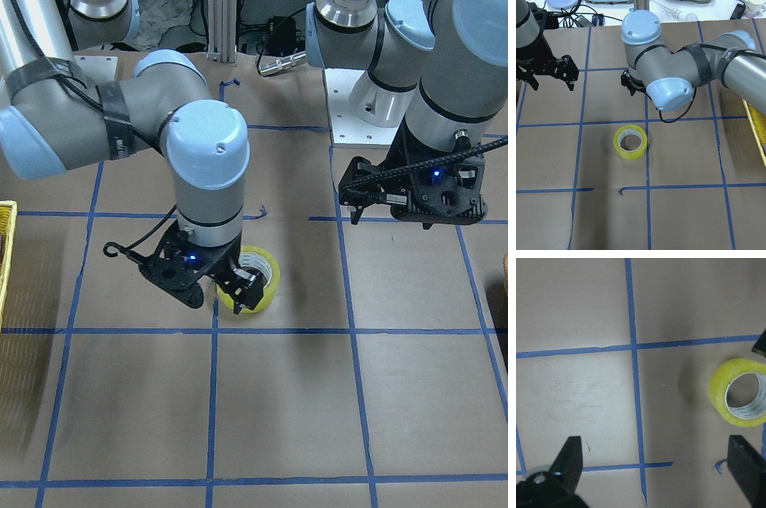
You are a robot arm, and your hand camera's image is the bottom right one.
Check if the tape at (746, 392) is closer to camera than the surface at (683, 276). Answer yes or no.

no

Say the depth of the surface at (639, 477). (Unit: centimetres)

Roughly 49.4 centimetres.

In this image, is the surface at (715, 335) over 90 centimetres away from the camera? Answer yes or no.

no

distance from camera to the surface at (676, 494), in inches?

I'd estimate 19.9 inches.

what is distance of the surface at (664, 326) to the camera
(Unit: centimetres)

Somewhere near 41.5 centimetres.

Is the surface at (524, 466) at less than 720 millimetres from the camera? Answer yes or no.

yes

